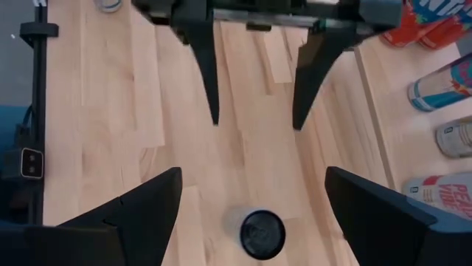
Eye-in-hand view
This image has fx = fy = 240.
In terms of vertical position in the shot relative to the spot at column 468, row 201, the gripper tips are further up.
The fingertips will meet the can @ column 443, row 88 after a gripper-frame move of 27.3 cm to the right, 0.2 cm up and 22.6 cm forward.
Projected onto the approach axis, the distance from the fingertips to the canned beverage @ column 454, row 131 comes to 21.9 cm.
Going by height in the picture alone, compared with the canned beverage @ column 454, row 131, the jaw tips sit lower.
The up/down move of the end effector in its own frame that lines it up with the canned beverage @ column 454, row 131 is 5.8 cm down.
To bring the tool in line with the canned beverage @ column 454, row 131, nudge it right.
